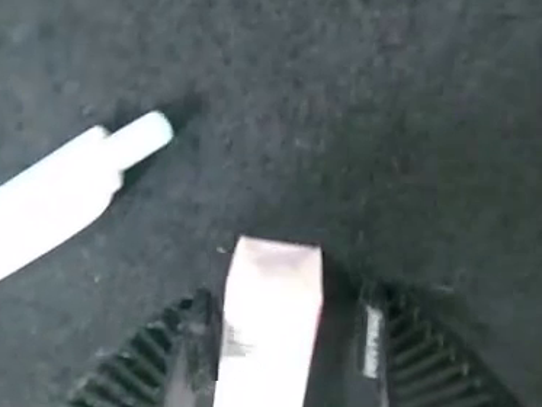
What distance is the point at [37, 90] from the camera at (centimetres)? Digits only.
11.4
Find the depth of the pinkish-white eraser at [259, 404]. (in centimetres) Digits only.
12.8
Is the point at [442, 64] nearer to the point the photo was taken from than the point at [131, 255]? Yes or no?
Yes.
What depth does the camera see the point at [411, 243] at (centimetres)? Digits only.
12.3
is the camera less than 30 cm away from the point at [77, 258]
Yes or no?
Yes.
